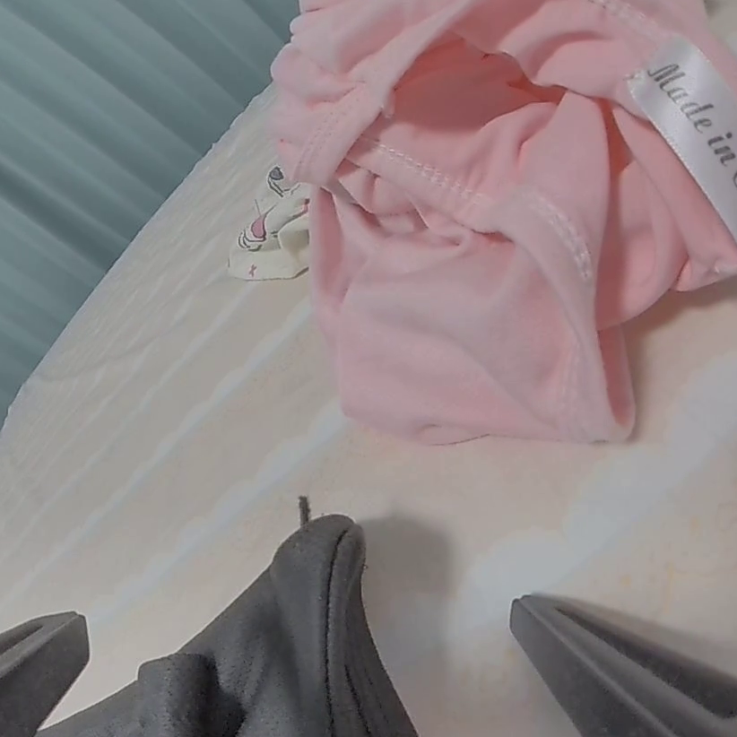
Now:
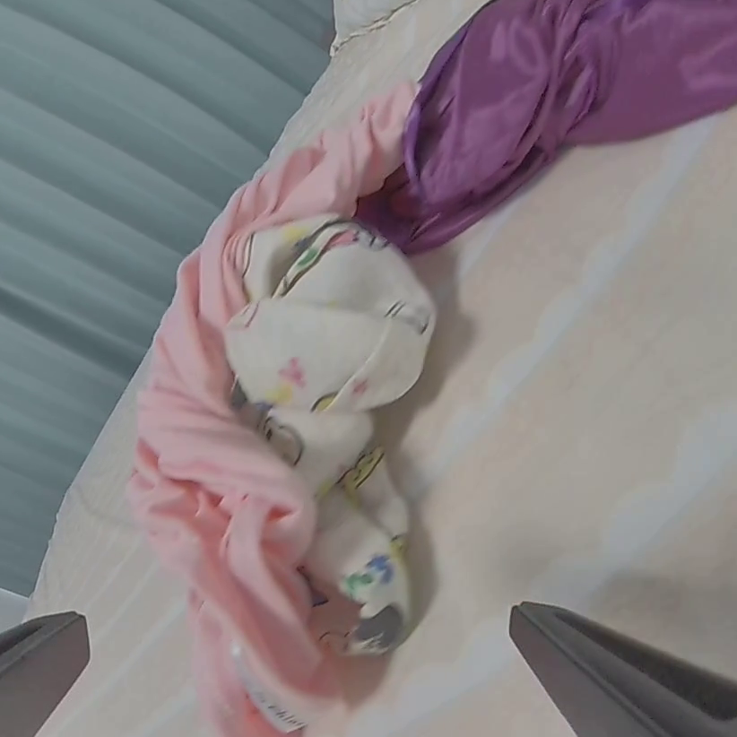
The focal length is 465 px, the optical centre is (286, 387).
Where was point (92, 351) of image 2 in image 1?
[73, 238]
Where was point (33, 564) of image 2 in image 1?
out of view
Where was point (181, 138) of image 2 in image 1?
[210, 22]
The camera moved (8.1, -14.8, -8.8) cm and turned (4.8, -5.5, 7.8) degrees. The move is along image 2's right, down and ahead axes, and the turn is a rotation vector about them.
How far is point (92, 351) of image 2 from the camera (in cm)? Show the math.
Match in image 1: (73, 238)
Lens distortion: too large to triangulate
Depth ≈ 160.3 cm
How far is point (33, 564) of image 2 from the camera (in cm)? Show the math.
Match in image 1: out of view, so can't triangulate
Depth ≈ 218.1 cm
